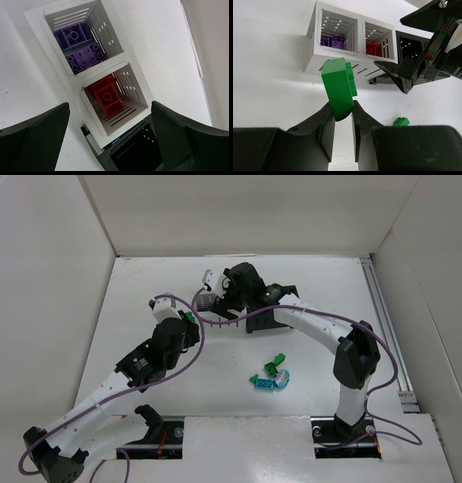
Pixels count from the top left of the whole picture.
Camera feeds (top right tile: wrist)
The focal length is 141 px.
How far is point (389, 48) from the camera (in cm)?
32.8
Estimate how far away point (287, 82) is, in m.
0.332
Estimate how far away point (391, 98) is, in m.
0.454
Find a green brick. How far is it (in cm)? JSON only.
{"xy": [338, 85], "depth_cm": 11.0}
